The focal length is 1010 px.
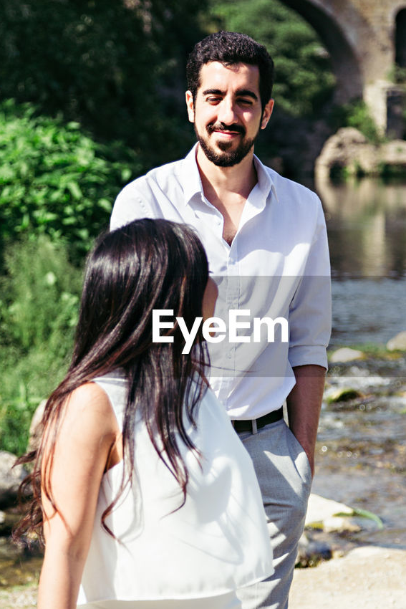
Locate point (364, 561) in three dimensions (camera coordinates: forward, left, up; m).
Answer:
(4.58, -0.74, -1.17)

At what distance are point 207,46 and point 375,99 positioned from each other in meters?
33.8

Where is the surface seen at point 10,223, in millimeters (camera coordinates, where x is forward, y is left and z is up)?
(7055, 1340, 565)

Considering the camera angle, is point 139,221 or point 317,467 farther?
point 317,467

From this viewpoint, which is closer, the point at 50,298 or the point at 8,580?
the point at 8,580

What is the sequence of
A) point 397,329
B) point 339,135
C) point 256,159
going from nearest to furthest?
1. point 256,159
2. point 397,329
3. point 339,135

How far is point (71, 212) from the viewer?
276 inches

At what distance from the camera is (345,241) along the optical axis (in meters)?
17.6

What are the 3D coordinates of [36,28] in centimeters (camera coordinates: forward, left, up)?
(1107, 181, 300)

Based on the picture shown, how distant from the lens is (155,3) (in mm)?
13625

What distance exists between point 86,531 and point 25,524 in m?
0.28

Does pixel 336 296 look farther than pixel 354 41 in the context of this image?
No

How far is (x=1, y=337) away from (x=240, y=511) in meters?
5.25

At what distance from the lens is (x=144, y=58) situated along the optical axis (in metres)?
13.1

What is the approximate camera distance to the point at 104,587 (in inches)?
63.0

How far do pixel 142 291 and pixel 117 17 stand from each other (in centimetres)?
1140

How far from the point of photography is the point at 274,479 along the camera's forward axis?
7.63 feet

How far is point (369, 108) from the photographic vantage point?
3492 centimetres

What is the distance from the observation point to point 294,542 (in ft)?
7.66

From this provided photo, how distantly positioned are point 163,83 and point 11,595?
20156 mm

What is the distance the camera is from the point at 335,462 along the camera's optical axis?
672 cm

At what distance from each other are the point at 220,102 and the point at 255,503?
108 cm

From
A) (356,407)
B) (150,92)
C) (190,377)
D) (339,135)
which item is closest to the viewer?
(190,377)
